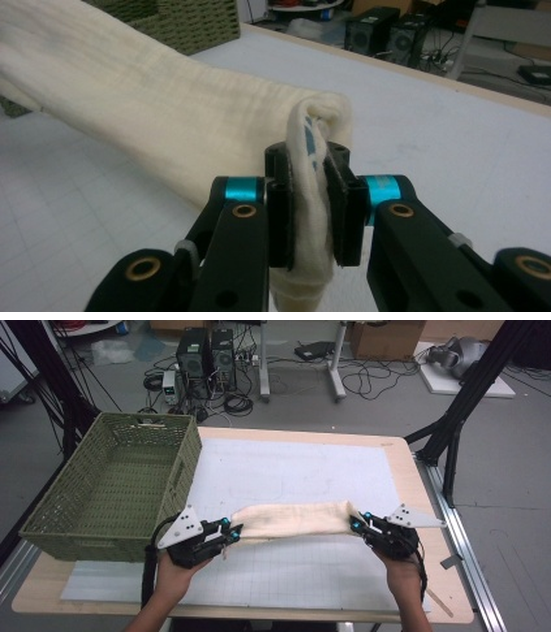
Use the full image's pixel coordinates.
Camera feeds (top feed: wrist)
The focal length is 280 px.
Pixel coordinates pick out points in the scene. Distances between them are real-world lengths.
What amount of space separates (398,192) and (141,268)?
6.5 centimetres

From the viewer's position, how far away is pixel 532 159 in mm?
264

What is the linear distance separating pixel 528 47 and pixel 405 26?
112.3 cm

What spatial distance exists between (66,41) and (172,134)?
0.096 m

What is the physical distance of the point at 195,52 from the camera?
49.5cm

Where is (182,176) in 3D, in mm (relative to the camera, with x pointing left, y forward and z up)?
(49, 150, -11)

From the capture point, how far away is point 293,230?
0.082m

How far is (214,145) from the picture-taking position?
158mm

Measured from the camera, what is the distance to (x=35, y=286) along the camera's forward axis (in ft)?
0.616

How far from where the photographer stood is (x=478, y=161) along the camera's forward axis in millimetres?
263

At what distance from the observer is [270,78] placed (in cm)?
40.7

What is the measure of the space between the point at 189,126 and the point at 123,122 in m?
0.037

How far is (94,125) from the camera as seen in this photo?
161 millimetres

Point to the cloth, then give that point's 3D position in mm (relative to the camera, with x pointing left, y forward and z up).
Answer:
(161, 98), at (69, 171, 35)

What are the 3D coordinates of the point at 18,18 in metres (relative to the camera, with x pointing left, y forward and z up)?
(0.165, 0.182, 0.088)

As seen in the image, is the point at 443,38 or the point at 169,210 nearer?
the point at 169,210

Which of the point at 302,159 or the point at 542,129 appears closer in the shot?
the point at 302,159

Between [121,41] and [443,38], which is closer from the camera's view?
[121,41]
